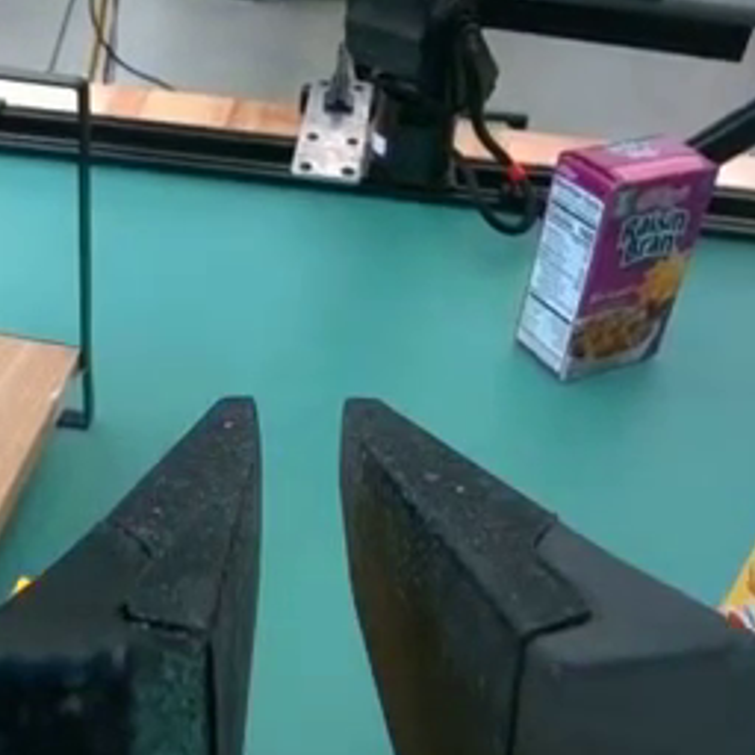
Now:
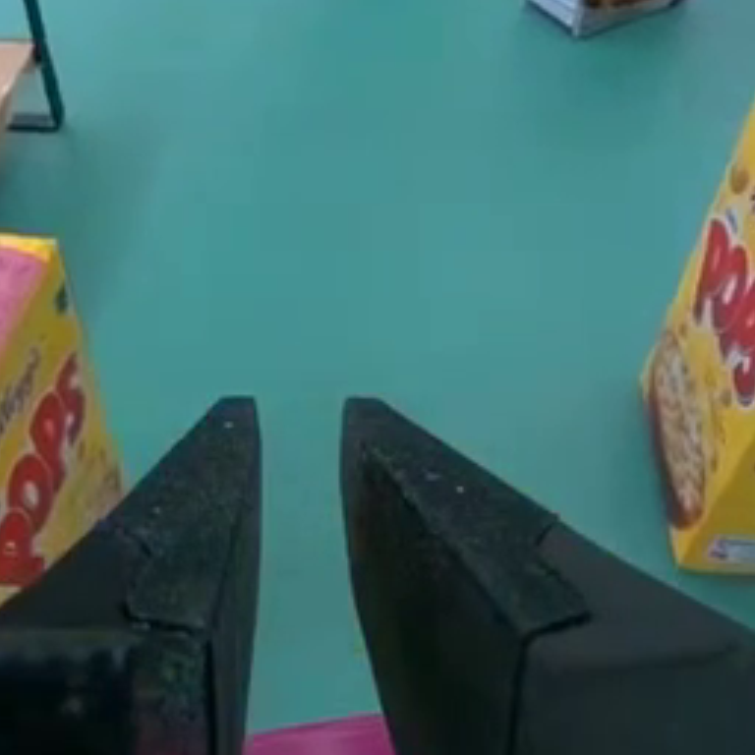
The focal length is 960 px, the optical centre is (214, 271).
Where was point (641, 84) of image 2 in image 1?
[622, 432]
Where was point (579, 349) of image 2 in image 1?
hidden
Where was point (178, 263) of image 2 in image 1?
hidden
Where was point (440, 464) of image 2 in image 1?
on the gripper
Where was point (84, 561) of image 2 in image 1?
on the gripper
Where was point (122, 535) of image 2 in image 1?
on the gripper
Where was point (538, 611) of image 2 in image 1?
on the gripper
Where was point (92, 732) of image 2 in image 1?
on the gripper
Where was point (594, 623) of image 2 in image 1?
on the gripper
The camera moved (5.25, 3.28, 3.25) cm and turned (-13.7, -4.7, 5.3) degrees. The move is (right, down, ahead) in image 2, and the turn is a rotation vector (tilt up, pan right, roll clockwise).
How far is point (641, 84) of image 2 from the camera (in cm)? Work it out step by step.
Same point in image 1: (622, 432)
Lens distortion: small
With the camera's turn undone = (622, 432) rotated by (13.7, 4.7, -5.3) degrees = (719, 159)
Disparity in x = 719 - 641 = 78 px
Pixels from centre = 719 - 214 = 505 px
Depth = (focal length * move right - pixels from centre * move ahead) / disparity = (960 * 5.25 - 505 * 3.25) / 78 = (5040 - 1641.25) / 78 = 3398.75 / 78 = 43.6 cm
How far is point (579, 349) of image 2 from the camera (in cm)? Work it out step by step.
Same point in image 1: hidden, so can't triangulate
Depth by eye ~ 34.0 cm
